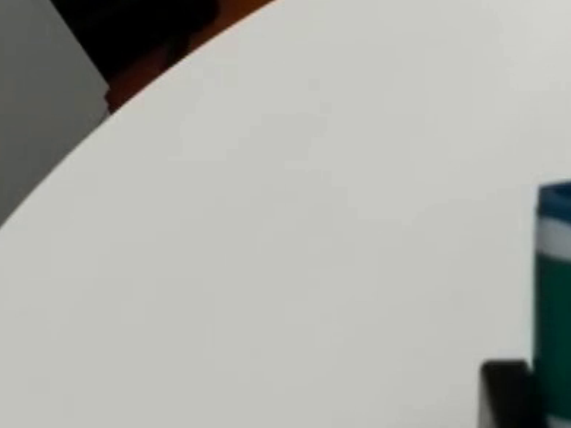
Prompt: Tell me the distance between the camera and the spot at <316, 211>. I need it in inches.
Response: 15.8

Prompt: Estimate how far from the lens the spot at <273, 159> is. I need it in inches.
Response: 16.6

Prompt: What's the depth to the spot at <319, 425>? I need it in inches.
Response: 13.7

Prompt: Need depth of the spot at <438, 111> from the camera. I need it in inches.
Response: 16.1

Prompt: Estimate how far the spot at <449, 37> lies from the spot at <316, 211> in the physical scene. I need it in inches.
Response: 3.6

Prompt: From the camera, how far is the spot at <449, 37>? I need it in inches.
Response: 16.9

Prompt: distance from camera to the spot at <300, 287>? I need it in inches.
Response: 15.1

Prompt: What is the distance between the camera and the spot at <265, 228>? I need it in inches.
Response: 15.9

